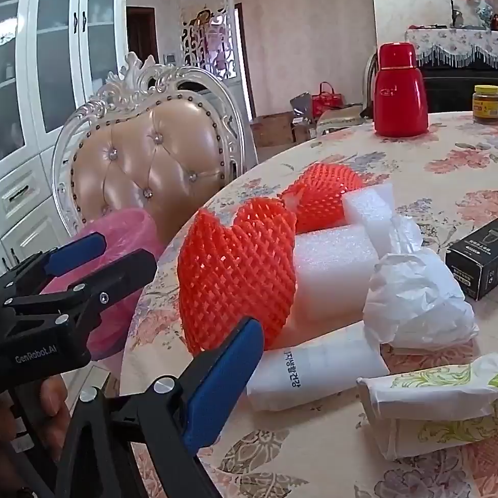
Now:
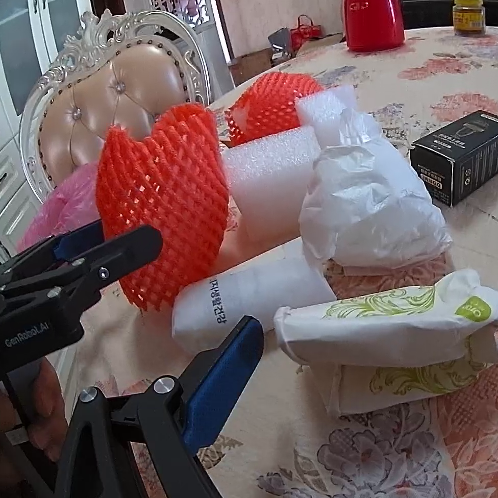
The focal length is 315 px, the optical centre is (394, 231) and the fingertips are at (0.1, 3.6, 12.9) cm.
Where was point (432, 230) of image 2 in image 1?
[465, 322]
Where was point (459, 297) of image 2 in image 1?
[489, 373]
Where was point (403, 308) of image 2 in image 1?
[449, 381]
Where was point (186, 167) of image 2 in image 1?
[270, 257]
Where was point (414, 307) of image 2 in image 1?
[457, 380]
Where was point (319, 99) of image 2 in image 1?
[364, 197]
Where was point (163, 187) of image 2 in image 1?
[249, 271]
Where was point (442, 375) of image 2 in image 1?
[472, 429]
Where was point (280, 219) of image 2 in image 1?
[337, 304]
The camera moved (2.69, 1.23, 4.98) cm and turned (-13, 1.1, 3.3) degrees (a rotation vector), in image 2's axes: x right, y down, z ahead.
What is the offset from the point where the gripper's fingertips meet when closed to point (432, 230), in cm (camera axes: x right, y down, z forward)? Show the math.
Match in image 1: (465, 322)
Lens distortion: too large to triangulate
Depth ≈ 16.5 cm
Right of the camera = (x - centre x) * depth / focal length = (432 - 394) * 16.5 / 315 = 2.0 cm
Down from the camera = (y - centre y) * depth / focal length = (230 - 231) * 16.5 / 315 = -0.1 cm
From the fingertips = (right, down, depth) - fingertips = (2.0, -0.1, 16.5) - (0.1, 3.6, 12.9) = (1.9, -3.7, 3.6) cm
Would closing now pinch that exact spot? no
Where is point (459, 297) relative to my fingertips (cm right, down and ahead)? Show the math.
Match in image 1: (489, 373)
Lens distortion: too large to triangulate
Depth ≈ 11.8 cm
Right of the camera = (x - centre x) * depth / focal length = (459 - 394) * 11.8 / 315 = 2.4 cm
Down from the camera = (y - centre y) * depth / focal length = (297 - 231) * 11.8 / 315 = 2.5 cm
From the fingertips = (right, down, depth) - fingertips = (2.4, 2.5, 11.8) - (0.1, 3.6, 12.9) = (2.3, -1.1, -1.1) cm
Would closing now pinch that exact spot? maybe
